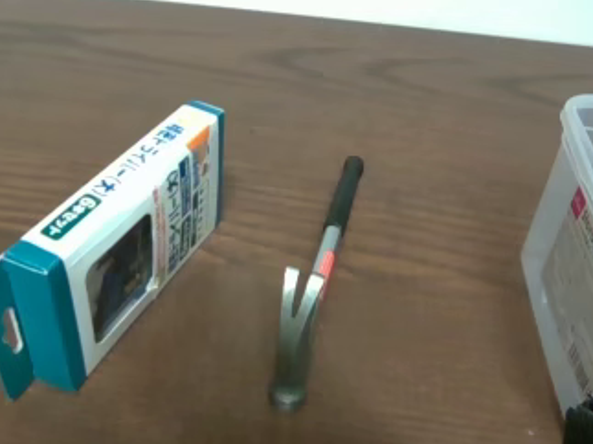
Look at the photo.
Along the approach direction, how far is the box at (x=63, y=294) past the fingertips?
12.0 cm

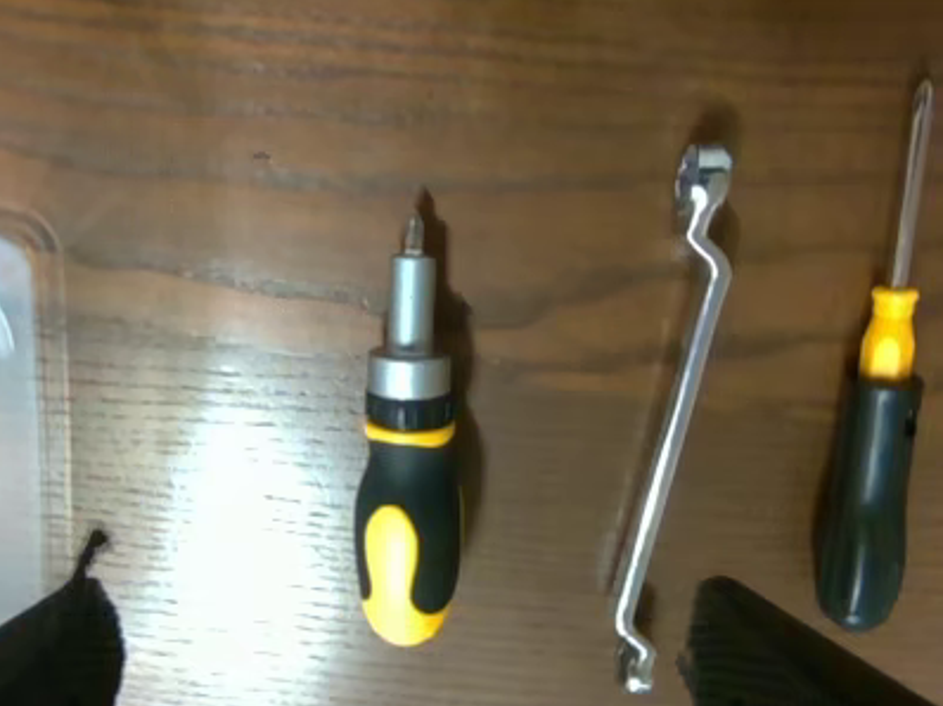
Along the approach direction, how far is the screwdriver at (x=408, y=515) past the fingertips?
9.6 cm

